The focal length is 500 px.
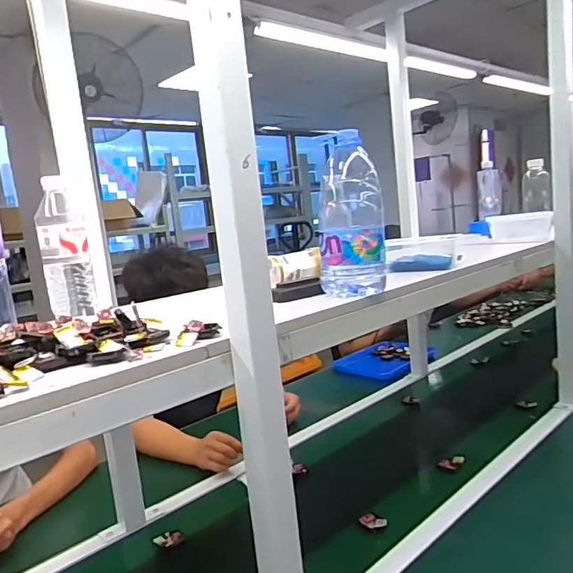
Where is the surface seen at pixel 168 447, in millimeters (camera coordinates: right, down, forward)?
(-260, 353, 1101)

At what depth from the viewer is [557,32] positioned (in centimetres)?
107.1

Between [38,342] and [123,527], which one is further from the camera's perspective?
[123,527]

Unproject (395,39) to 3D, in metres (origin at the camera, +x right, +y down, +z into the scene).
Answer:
(0.292, -0.660, 1.342)

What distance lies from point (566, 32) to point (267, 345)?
100.1 centimetres

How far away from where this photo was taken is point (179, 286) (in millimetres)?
1248

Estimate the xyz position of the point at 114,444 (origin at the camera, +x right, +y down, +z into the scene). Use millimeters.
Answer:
(-305, 281, 895)

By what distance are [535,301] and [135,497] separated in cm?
162.9

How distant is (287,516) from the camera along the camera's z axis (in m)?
0.59

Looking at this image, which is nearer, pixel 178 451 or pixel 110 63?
pixel 178 451

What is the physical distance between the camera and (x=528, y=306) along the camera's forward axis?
1.88 m

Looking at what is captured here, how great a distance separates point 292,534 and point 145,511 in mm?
457

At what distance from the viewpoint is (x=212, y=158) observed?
53.9 cm

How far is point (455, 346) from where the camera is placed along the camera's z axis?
162.4cm

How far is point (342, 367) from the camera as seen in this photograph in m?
1.54

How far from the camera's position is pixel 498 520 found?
841 mm

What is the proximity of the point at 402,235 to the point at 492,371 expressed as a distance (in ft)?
1.50

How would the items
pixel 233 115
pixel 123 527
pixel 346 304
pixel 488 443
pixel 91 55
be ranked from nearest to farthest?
pixel 233 115 → pixel 346 304 → pixel 123 527 → pixel 488 443 → pixel 91 55

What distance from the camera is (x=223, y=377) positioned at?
0.58 meters

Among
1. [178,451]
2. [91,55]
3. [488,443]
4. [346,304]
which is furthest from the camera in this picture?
[91,55]

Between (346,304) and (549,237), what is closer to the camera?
(346,304)

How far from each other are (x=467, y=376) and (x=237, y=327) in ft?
3.59

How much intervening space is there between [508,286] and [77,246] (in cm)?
187.6
